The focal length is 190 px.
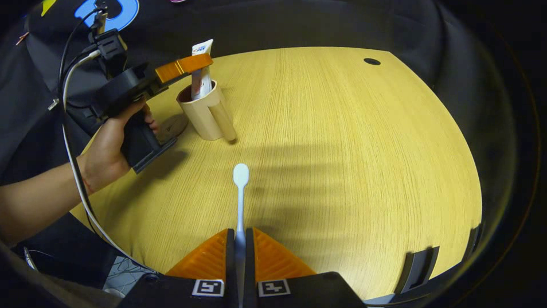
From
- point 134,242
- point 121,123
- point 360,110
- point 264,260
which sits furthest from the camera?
point 360,110

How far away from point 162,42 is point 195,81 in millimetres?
497

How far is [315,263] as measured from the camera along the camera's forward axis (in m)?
0.185

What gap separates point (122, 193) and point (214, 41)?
61.2 cm

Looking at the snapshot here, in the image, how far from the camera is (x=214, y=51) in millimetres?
564

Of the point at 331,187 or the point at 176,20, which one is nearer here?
the point at 331,187

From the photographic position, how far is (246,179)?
6.35 inches

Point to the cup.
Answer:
(206, 112)

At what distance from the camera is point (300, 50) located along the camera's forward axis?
1.741ft

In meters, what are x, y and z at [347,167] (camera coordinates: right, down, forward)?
(0.110, 0.022, 0.259)

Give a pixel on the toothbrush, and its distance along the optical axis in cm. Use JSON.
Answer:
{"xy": [240, 193], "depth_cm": 15.4}

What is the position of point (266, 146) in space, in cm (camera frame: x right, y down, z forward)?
(-1.2, -1.4, 30.6)

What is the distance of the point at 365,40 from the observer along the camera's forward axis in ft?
1.528

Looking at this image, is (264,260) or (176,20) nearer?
(264,260)

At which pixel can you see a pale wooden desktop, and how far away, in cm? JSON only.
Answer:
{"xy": [342, 140], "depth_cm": 28.8}

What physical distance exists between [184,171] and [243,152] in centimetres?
11.3

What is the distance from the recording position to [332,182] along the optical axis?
248 millimetres

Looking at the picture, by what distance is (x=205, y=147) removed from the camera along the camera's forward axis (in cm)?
32.9

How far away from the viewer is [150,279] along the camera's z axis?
53 millimetres

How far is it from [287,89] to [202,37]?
1.350ft
